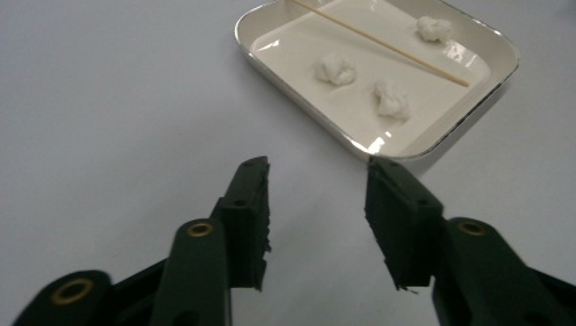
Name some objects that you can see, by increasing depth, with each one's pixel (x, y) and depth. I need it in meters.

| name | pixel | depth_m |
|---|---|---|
| white cotton ball | [393, 99] | 0.187 |
| white cotton ball | [336, 69] | 0.190 |
| white cotton ball | [431, 29] | 0.212 |
| white metal tray | [283, 40] | 0.216 |

